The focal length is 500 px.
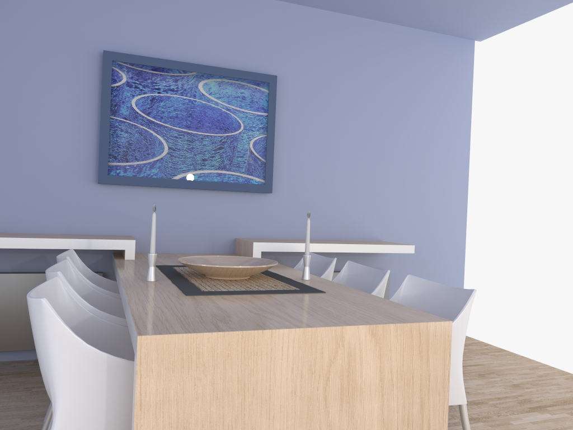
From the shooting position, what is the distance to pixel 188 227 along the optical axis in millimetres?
3658

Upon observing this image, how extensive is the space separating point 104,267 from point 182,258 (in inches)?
48.3

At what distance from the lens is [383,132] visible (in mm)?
4226

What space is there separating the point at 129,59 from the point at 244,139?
963 millimetres

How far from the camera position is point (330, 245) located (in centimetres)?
356

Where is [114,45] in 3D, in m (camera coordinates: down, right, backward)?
(-1.18, -1.19, -3.45)

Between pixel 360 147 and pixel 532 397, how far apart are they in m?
2.21

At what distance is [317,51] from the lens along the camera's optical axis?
399cm

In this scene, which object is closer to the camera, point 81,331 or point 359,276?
point 81,331

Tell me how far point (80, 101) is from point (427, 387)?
2891 mm

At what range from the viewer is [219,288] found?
210 centimetres

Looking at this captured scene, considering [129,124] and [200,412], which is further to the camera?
[129,124]

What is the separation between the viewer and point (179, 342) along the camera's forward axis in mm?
1325

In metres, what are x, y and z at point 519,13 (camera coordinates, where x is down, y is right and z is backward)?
(-1.59, 1.83, -3.91)

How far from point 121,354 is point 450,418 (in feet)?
5.80

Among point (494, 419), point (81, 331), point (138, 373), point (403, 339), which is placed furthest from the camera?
point (494, 419)

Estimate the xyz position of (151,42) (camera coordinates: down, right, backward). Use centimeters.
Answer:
(-123, -96, -353)

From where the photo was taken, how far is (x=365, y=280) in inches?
107

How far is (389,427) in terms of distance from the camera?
1.56 m

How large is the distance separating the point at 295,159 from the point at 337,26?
3.79ft

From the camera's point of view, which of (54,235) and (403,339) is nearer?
(403,339)

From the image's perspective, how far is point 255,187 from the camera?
3758 millimetres

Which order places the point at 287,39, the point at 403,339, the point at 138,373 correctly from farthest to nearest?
the point at 287,39 → the point at 403,339 → the point at 138,373
